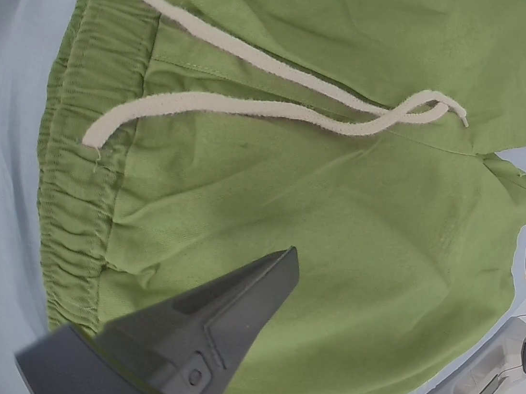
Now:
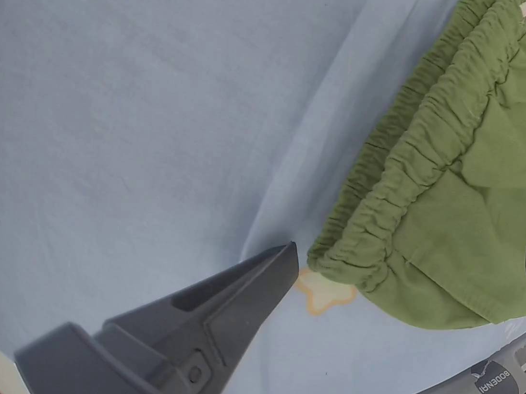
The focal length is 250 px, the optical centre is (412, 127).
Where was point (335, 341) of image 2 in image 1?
out of view
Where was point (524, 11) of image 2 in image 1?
[108, 134]
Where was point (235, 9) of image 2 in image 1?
out of view
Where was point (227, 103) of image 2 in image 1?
out of view
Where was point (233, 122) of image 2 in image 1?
out of view
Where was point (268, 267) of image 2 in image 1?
on the gripper
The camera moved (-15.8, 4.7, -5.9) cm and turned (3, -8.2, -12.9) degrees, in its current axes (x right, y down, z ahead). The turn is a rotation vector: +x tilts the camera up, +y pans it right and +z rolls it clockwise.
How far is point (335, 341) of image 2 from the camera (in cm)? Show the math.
In image 1: out of view, so can't triangulate
Depth by eye: about 10.5 cm
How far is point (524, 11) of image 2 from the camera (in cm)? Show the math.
In image 1: (108, 134)
Lens distortion: too large to triangulate
Depth by eye: about 12.5 cm
